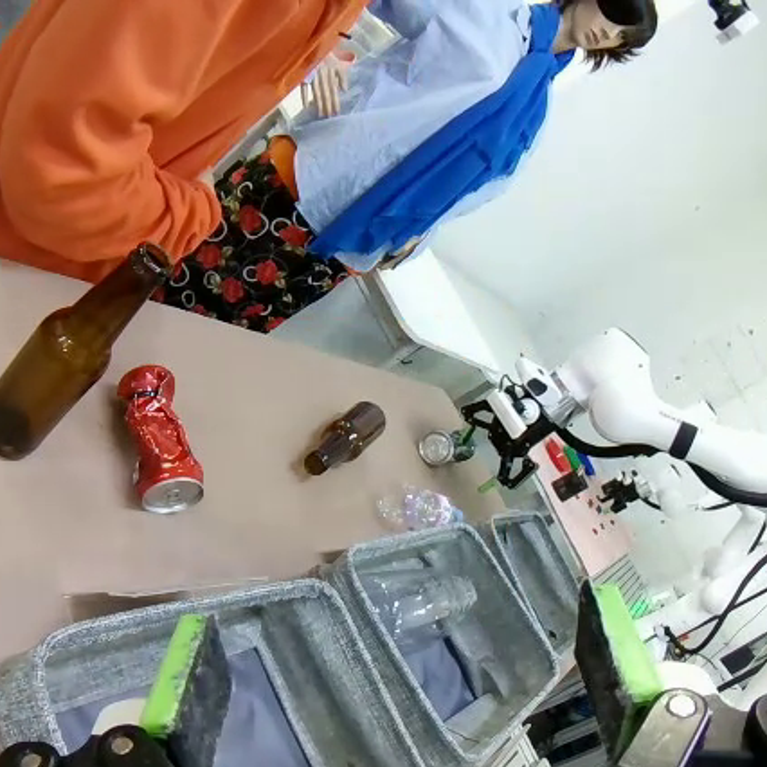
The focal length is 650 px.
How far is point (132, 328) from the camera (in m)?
0.615
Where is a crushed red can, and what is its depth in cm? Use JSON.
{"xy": [170, 476], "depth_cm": 48.8}
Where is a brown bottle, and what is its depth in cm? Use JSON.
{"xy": [65, 355], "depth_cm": 36.5}
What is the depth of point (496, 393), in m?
0.971
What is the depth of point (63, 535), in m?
0.432
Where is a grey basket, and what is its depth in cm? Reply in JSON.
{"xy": [497, 640], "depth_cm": 77.1}
